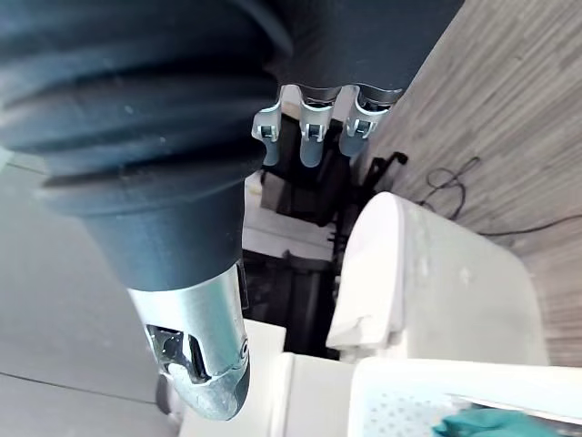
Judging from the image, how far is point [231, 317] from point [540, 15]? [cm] A string stretched from point [231, 317] to point [540, 15] would measure 127.5 centimetres.
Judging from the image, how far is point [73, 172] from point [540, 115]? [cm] A string stretched from point [73, 172] to point [540, 115] would measure 107.6 centimetres.
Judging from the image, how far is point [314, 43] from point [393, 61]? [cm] A string stretched from point [314, 43] to point [393, 61] would measure 2.9 centimetres.
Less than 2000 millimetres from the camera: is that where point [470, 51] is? yes
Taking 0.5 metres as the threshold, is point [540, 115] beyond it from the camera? yes
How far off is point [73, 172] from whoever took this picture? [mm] Point [73, 172] lies at roughly 46 millimetres from the camera.
